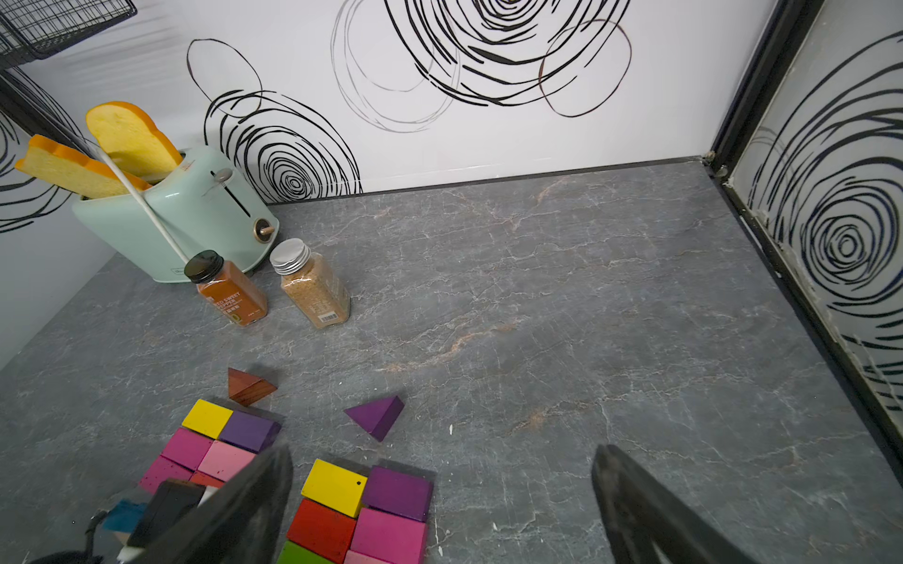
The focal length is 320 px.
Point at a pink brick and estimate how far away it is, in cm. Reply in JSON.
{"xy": [227, 459], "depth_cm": 33.3}
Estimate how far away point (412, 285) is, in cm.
44.4
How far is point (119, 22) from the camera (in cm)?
40.6
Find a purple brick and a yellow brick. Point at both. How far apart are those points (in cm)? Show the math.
Purple brick: at (396, 492), depth ≈ 28.3 cm
Yellow brick: at (334, 486), depth ≈ 29.6 cm
Difference across the image ≈ 6.1 cm
Depth difference = 29.6 − 28.3 = 1.3 cm
Straight-line distance = √(difference across the image² + depth difference²) = √(6.1² + 1.3²) = 6.2 cm
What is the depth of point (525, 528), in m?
0.26
